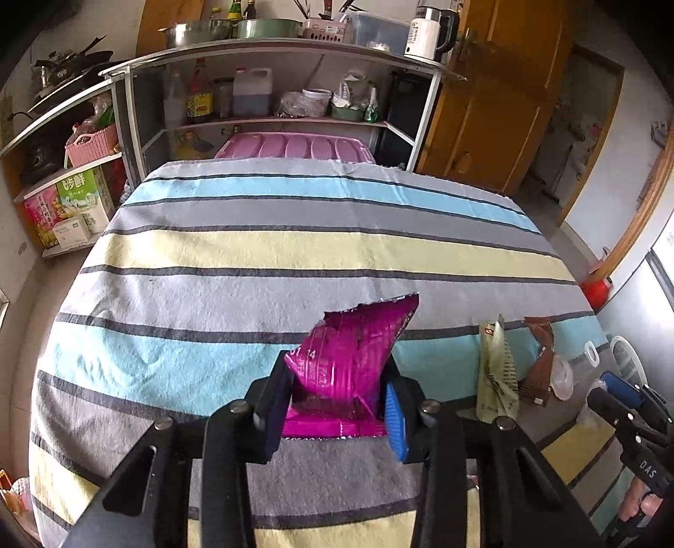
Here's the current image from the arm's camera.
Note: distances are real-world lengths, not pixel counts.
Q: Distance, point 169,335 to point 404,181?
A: Roughly 308 millimeters.
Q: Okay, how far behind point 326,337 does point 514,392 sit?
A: Roughly 26 millimeters.
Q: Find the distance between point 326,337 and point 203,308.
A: Roughly 94 millimeters.
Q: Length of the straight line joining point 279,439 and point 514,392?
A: Roughly 146 millimeters.
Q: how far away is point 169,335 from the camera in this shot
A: Roughly 134 millimeters.
